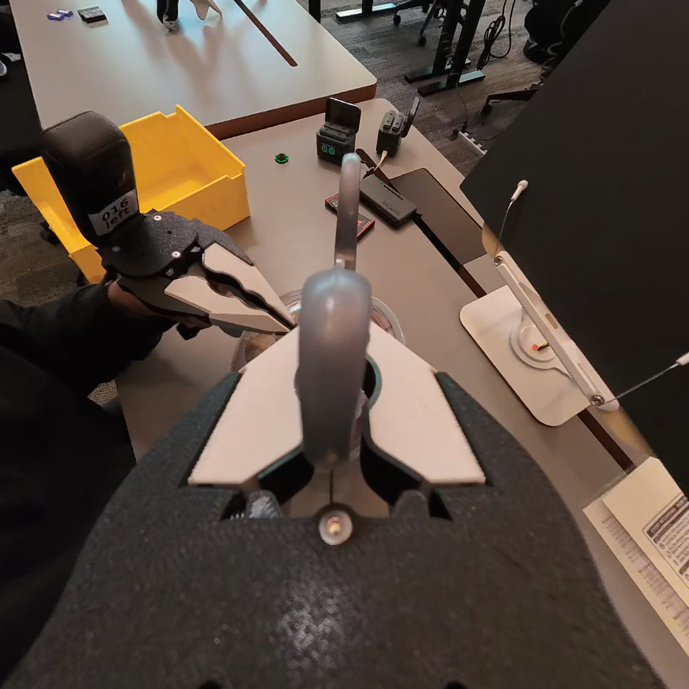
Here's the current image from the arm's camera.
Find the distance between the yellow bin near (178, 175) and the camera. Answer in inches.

It's 23.2 inches away.

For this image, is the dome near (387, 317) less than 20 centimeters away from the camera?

No

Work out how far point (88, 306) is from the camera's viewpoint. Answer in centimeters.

The camera is 33.4 centimeters from point (88, 306).

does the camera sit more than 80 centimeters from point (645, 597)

No

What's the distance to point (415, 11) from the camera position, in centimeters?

It's 254.4 centimeters away.

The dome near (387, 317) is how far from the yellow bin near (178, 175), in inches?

21.8 inches

